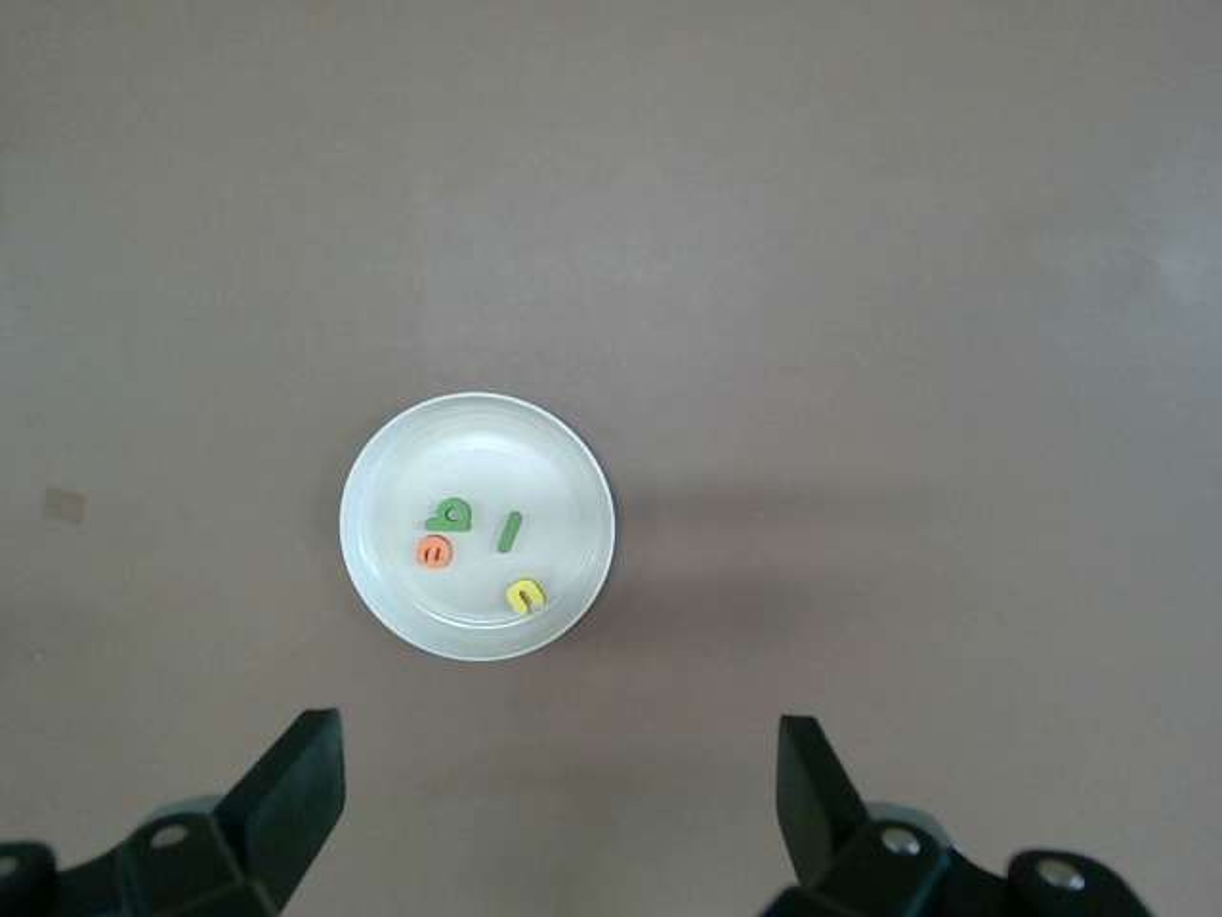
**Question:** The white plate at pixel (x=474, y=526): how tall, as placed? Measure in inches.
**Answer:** 0.8 inches.

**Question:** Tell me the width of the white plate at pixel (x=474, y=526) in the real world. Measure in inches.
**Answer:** 7.8 inches.

